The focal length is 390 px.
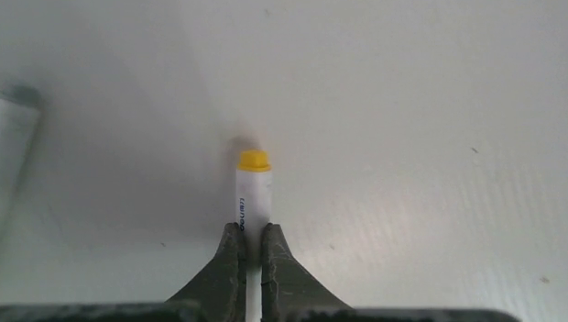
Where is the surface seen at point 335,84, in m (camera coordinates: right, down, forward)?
(0.020, -0.030, 0.158)

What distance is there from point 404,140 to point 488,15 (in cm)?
6.4

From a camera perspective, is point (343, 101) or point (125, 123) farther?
point (343, 101)

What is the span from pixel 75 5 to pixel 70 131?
0.137 ft

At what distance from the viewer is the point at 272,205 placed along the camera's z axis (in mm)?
156

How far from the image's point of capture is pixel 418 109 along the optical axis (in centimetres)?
17.0

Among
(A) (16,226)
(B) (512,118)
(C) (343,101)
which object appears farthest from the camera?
(B) (512,118)

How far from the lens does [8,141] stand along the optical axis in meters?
0.122

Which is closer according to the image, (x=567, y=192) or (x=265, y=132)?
(x=265, y=132)

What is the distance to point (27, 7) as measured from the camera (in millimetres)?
125

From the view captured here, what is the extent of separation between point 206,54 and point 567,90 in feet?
0.546

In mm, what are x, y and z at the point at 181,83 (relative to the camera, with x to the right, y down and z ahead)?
(-37, -28, 141)

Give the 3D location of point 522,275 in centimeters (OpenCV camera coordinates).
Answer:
(11.8, 5.7, 19.6)

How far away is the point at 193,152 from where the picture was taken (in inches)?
5.71

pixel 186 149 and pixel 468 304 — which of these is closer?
pixel 186 149

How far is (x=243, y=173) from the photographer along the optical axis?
0.141 meters

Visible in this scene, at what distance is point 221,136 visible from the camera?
0.147 meters

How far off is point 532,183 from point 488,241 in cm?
3.5

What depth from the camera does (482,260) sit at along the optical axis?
0.618ft

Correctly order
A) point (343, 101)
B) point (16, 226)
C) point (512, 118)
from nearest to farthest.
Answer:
point (16, 226) → point (343, 101) → point (512, 118)

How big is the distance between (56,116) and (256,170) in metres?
0.071

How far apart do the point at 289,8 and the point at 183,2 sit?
38 millimetres

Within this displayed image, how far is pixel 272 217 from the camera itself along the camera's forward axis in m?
0.157
